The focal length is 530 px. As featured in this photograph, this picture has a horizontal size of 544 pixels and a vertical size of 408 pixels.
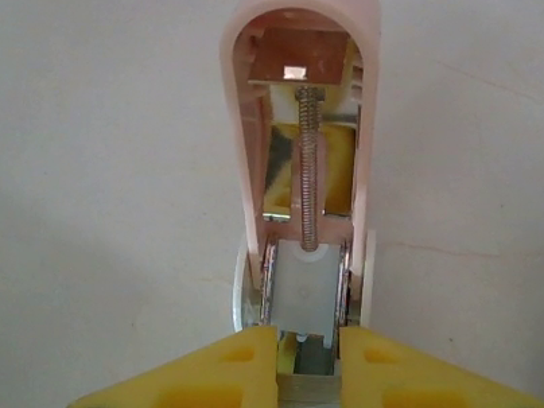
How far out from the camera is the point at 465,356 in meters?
0.118

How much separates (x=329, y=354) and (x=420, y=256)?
35 millimetres

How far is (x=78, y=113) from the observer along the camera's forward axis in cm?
14.6

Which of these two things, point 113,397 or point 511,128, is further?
point 511,128

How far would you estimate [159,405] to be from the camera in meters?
0.071

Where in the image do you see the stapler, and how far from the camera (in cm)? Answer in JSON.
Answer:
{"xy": [304, 100], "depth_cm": 8.2}

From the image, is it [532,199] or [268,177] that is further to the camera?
[532,199]

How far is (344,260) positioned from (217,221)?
0.041 meters

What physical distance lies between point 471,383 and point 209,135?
90mm

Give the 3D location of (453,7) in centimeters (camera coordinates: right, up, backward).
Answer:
(4.9, 5.3, -13.5)

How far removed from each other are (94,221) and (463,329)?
0.094 metres

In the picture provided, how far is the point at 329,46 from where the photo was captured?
7.5 cm

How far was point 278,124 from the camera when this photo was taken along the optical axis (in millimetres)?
90

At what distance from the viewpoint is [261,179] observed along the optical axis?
96 millimetres

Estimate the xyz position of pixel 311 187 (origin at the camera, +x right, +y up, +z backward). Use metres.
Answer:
(0.007, 0.003, -0.096)

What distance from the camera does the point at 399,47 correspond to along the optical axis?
135 millimetres

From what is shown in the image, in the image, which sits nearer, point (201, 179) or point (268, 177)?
point (268, 177)

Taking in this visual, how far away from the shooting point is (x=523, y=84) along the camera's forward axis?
128mm
